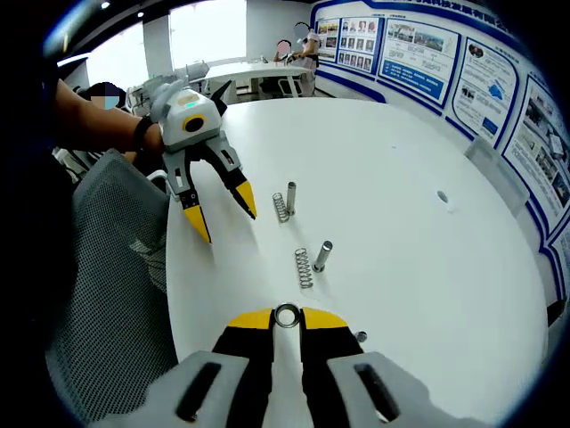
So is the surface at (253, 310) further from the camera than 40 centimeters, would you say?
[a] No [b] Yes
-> [a] No
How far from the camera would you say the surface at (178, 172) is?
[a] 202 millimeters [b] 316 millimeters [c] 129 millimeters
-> [a] 202 millimeters
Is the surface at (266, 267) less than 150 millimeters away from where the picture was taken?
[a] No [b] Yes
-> [a] No
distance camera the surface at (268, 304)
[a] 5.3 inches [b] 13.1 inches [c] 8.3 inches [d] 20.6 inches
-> [c] 8.3 inches
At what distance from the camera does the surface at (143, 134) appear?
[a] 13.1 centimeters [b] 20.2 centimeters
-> [b] 20.2 centimeters
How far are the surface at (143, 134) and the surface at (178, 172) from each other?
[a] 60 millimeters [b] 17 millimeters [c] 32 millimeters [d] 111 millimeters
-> [d] 111 millimeters
